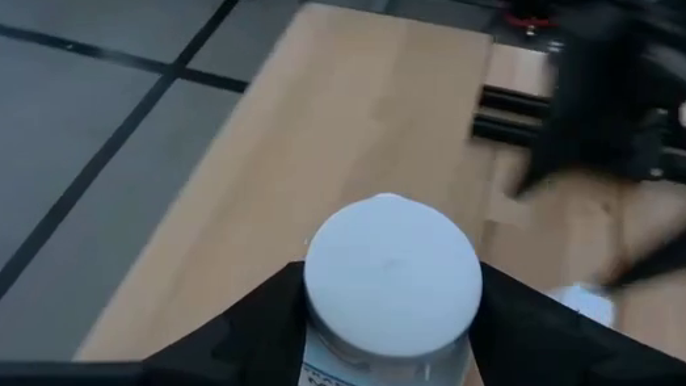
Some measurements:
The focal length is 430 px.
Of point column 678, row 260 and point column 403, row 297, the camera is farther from point column 678, row 260.
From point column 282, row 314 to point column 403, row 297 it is 2.6 centimeters.
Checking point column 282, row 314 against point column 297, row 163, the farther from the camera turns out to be point column 297, row 163.
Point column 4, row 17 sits 225.8 centimeters from the camera.
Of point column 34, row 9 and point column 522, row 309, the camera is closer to point column 522, row 309.
